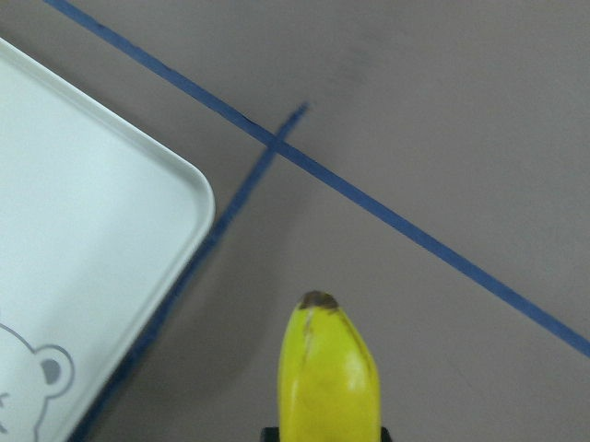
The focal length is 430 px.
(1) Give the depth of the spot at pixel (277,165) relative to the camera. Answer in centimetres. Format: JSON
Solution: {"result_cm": 32}
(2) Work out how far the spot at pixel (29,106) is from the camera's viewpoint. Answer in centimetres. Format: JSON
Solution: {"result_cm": 33}
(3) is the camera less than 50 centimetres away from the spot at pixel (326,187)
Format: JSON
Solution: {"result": true}
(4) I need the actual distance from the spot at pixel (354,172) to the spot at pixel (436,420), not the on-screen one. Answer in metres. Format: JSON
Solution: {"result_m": 0.18}
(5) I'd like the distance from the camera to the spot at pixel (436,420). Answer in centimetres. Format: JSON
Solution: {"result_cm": 29}
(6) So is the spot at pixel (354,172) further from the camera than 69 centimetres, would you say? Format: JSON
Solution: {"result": false}
